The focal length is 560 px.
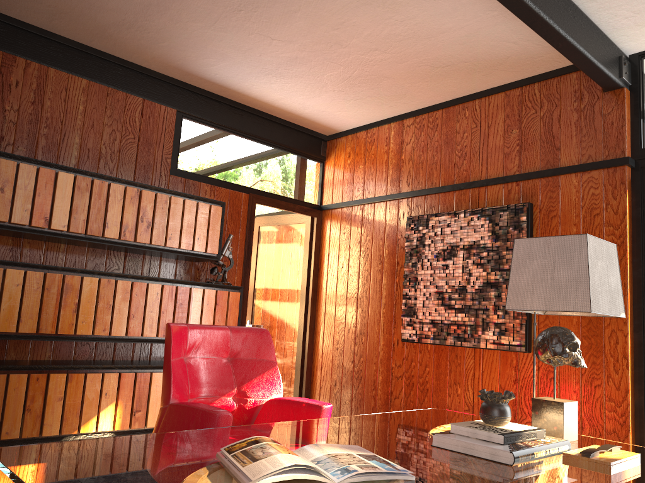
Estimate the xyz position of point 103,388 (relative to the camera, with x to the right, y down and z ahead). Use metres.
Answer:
(-1.20, 0.81, 3.05)

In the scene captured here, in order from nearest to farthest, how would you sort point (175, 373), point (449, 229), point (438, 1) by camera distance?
1. point (175, 373)
2. point (438, 1)
3. point (449, 229)

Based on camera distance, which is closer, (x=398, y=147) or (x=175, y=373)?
(x=175, y=373)

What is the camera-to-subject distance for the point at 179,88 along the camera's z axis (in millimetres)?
3838

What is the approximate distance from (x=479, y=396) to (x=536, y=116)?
2140 millimetres

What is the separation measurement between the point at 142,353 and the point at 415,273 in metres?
1.86

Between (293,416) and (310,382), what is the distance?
2.05 meters

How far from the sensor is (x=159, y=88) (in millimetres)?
3735

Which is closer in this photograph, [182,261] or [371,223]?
[182,261]

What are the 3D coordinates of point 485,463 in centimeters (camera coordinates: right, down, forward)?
(46, 63, 159)

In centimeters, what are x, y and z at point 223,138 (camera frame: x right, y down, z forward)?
(-72, -75, 409)

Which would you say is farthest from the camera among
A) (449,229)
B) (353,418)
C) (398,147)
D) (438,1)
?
(398,147)

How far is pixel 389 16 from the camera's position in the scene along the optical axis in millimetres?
2868

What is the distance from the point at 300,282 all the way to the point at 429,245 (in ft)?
4.29

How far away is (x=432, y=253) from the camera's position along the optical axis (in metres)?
3.73

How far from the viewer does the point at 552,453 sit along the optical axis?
5.64 feet

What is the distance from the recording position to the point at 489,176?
3555 millimetres

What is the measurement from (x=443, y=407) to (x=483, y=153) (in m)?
1.65

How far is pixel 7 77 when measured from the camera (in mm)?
3110

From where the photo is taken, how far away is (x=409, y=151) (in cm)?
408

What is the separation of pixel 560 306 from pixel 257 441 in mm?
1156

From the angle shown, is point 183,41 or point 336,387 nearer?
point 183,41

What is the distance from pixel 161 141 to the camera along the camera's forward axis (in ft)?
12.2
